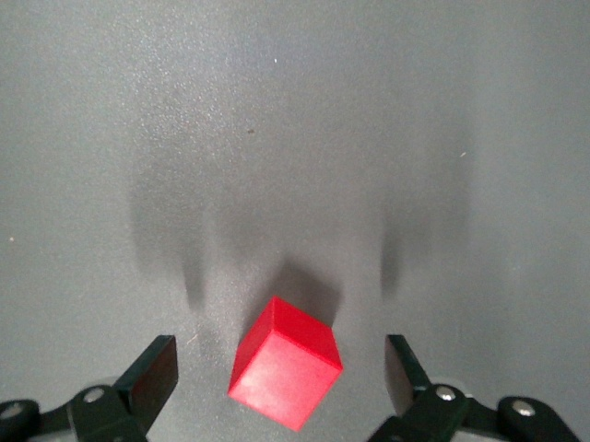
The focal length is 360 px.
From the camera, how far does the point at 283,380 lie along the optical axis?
137 millimetres

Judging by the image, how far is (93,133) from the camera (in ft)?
0.53

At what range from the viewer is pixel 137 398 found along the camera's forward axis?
11.6 centimetres

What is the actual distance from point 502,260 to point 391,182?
0.227ft

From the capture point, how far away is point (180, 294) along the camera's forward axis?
171mm

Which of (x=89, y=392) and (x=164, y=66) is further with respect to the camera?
(x=164, y=66)

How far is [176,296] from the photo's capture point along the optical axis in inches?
6.74

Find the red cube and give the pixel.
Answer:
(287, 376)

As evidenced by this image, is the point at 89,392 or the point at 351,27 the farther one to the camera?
the point at 351,27

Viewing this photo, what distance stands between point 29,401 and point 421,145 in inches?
6.88

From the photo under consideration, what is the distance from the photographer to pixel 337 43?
16.1 cm

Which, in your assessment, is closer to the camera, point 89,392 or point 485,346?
point 89,392

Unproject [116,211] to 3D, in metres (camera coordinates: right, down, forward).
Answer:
(-0.084, -0.005, 0.165)

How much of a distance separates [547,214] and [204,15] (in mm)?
187

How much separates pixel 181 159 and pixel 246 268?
0.06m

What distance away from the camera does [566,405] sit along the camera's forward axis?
187 mm

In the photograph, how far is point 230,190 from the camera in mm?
166

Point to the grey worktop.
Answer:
[295,138]

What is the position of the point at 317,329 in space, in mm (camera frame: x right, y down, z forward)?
(9, 49, 163)
